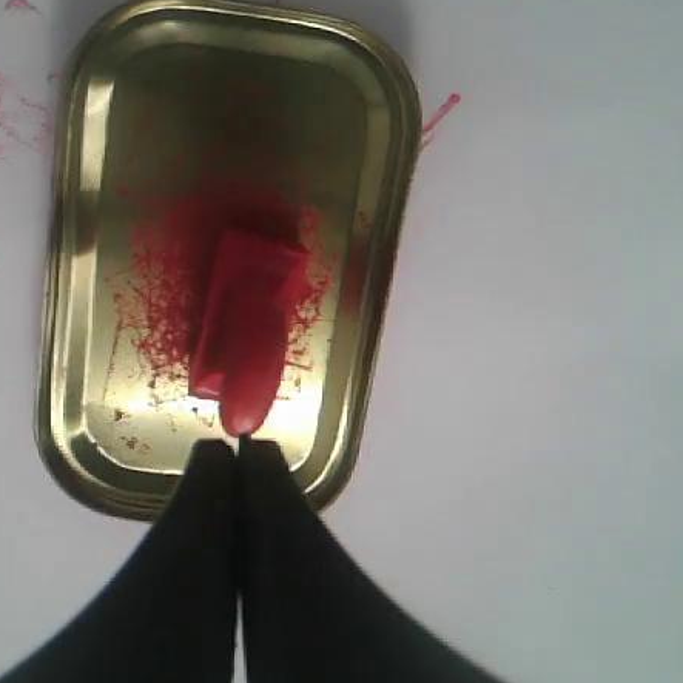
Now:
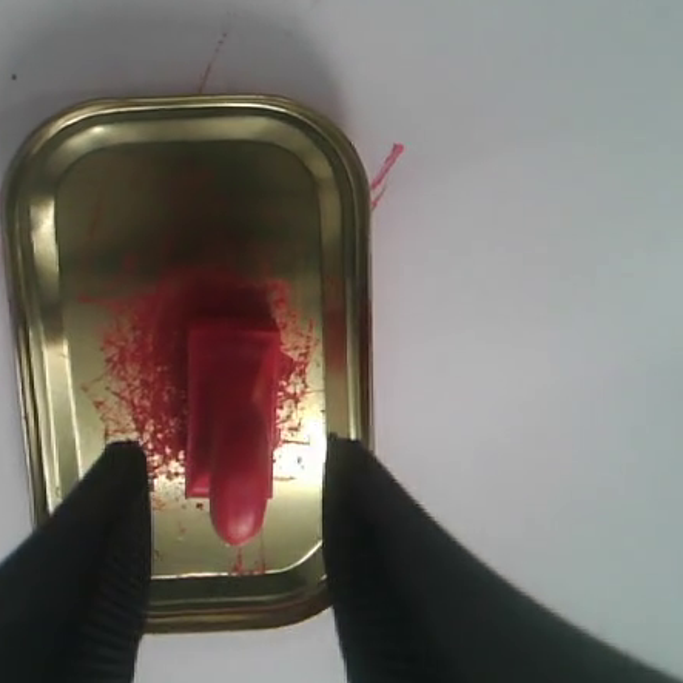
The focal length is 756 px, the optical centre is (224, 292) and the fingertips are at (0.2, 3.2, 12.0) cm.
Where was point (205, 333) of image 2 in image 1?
[235, 244]
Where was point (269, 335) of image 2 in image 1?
[297, 257]
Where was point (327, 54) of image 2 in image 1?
out of view
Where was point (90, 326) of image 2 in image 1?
[124, 219]
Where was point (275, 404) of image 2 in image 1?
[288, 325]
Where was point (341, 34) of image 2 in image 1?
out of view
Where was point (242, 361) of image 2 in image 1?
[267, 276]
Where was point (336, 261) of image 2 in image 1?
[372, 198]
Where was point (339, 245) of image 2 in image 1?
[379, 183]
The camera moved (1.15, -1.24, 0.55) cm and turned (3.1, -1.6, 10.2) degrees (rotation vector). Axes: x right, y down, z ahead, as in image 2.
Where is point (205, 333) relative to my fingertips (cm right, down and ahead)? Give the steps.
Same point in image 1: (235, 244)
Lens distortion: small
With the camera's turn undone = (235, 244) rotated by (-3.1, 1.6, -10.2) degrees = (251, 282)
Parallax in y = 282 − 333 = -51 px
Pixels from centre = 282 − 292 = -10 px
Depth = (focal length × move down − pixels from centre × move ahead) ÷ parallax = (756 × (-1.24) − (-10) × 0.55) ÷ (-51) = (-937.44 − (-5.5)) ÷ (-51) = -931.94 ÷ (-51) = 18.3 cm
Right of the camera = (x − centre x) × depth ÷ focal length = (205 − 224) × 18.3 ÷ 756 = -0.5 cm
Down from the camera = (y − centre y) × depth ÷ focal length = (333 − 292) × 18.3 ÷ 756 = 1.0 cm
From the fingertips = (right, down, depth) − fingertips = (-0.5, 1.0, 18.3) − (0.2, 3.2, 12.0) = (-0.7, -2.2, 6.3) cm
Between the fingers? no
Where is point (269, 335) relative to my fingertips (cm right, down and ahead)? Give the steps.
Same point in image 1: (297, 257)
Lens distortion: small
With the camera's turn undone = (297, 257) rotated by (-3.1, 1.6, -10.2) degrees = (314, 283)
Parallax in y = 283 − 335 = -52 px
Pixels from centre = 283 − 292 = -9 px
Depth = (focal length × move down − pixels from centre × move ahead) ÷ parallax = (756 × (-1.24) − (-9) × 0.55) ÷ (-52) = (-937.44 − (-4.95)) ÷ (-52) = -932.49 ÷ (-52) = 17.9 cm
Right of the camera = (x − centre x) × depth ÷ focal length = (269 − 224) × 17.9 ÷ 756 = 1.1 cm
Down from the camera = (y − centre y) × depth ÷ focal length = (335 − 292) × 17.9 ÷ 756 = 1.0 cm
From the fingertips = (right, down, depth) − fingertips = (1.1, 1.0, 17.9) − (0.2, 3.2, 12.0) = (0.9, -2.2, 5.9) cm
Between the fingers? no
